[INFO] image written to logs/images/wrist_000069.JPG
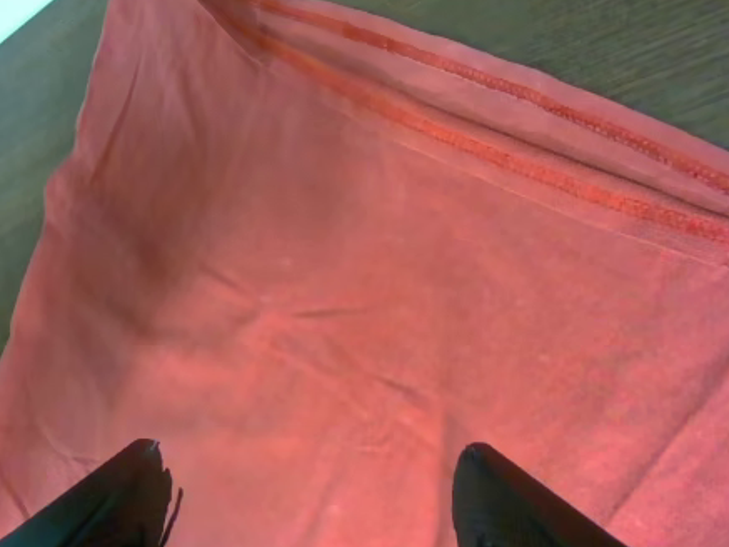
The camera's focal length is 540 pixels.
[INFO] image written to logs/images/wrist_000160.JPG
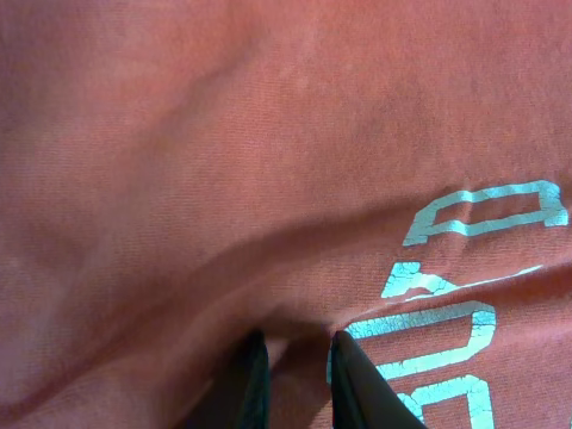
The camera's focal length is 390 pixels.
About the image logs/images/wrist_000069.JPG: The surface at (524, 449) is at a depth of 9.7 inches.
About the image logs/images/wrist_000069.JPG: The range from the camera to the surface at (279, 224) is 11.7 inches.
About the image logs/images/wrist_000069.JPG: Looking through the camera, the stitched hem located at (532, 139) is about 9.6 inches away.
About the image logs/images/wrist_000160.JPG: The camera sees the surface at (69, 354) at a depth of 4.1 inches.
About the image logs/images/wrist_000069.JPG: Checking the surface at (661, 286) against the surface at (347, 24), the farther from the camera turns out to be the surface at (347, 24).
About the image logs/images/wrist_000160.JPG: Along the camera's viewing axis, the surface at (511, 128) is 4.4 inches out.
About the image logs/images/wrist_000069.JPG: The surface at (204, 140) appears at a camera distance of 12.5 inches.
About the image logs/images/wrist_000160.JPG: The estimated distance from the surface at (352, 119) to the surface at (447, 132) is 1.1 inches.
